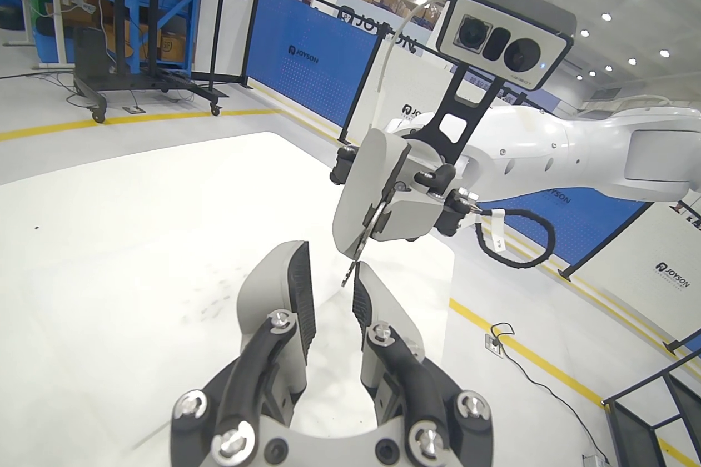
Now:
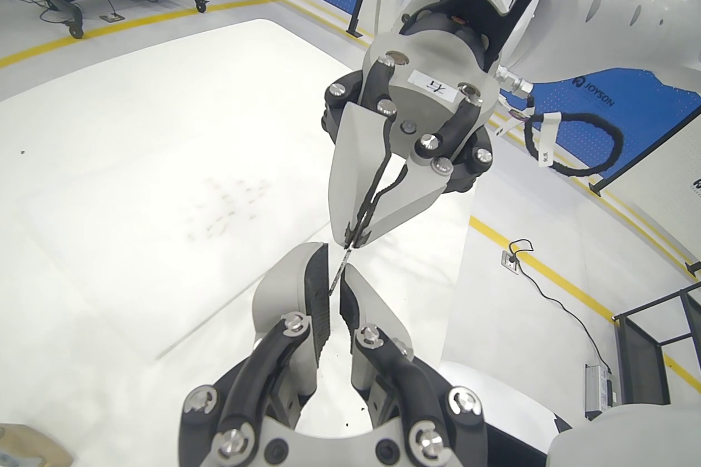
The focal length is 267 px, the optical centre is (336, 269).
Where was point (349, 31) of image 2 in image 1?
[340, 140]
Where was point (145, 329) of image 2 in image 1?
[126, 413]
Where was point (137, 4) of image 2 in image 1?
[158, 101]
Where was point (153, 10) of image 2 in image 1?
[172, 108]
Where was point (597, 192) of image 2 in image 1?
[567, 278]
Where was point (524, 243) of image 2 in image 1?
[505, 326]
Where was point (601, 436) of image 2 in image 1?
out of view
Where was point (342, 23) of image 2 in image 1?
[334, 133]
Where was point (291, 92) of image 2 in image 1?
[289, 192]
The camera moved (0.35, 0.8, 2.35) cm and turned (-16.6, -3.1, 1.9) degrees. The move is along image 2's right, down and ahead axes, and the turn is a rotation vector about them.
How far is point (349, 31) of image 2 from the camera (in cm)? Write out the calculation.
Match in image 1: (340, 140)
Lens distortion: too large to triangulate
Depth ≈ 265.8 cm
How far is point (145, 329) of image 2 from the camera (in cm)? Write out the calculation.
Match in image 1: (126, 413)
Lens distortion: too large to triangulate
Depth ≈ 21.6 cm
